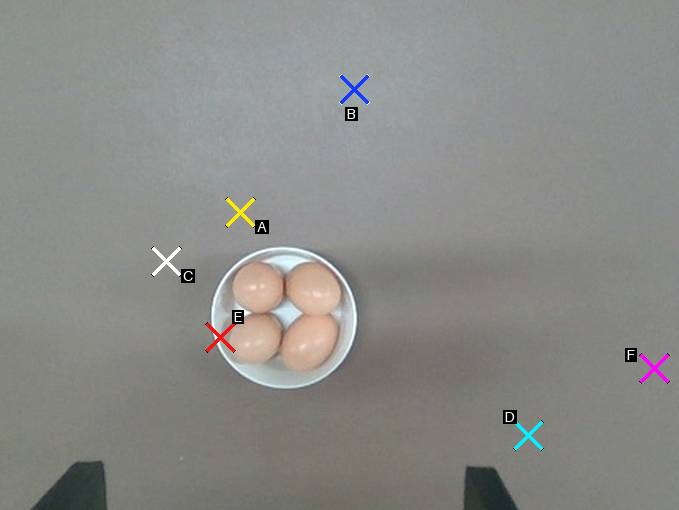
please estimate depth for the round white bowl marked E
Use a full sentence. The distance between the lens and the round white bowl marked E is 50cm.
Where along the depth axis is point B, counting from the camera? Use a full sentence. The estimated depth of point B from the camera is 52cm.
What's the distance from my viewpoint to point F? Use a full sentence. In camera coordinates, point F has a depth of 55cm.
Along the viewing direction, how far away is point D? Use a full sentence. The depth at point D is 56cm.
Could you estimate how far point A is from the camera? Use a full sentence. Point A lies at roughly 53cm from the camera.
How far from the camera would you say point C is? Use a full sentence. Point C has a depth from the camera of 54cm.
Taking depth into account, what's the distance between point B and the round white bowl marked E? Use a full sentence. The distance from point B to the round white bowl marked E is 24cm.
